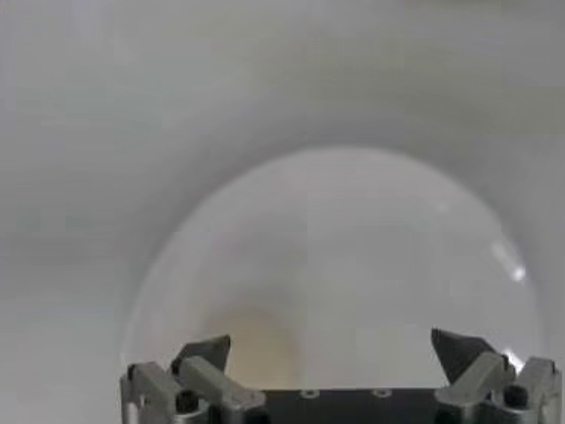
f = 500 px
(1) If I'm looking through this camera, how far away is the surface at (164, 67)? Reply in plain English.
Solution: From the viewpoint of this photo, the surface at (164, 67) is 35.1 centimeters away.
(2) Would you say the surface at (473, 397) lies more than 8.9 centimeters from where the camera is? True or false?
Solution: true
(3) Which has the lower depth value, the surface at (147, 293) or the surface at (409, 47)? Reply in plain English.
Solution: In the comparison between the surface at (147, 293) and the surface at (409, 47), the closer to the camera is the surface at (147, 293).
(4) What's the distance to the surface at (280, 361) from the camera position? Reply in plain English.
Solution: The surface at (280, 361) has a depth from the camera of 35.6 centimeters.
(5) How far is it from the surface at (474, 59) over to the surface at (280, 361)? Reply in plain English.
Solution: As the crow flies, the surface at (474, 59) to the surface at (280, 361) is 27.8 centimeters.
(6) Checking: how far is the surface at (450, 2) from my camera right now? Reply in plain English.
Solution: In this image, the depth of the surface at (450, 2) is roughly 38.9 centimeters.
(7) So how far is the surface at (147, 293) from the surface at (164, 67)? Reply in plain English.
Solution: Going straight from the surface at (147, 293) to the surface at (164, 67) covers 15.4 centimeters.
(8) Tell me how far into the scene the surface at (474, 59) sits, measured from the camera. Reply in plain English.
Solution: The estimated depth of the surface at (474, 59) from the camera is 39.2 centimeters.
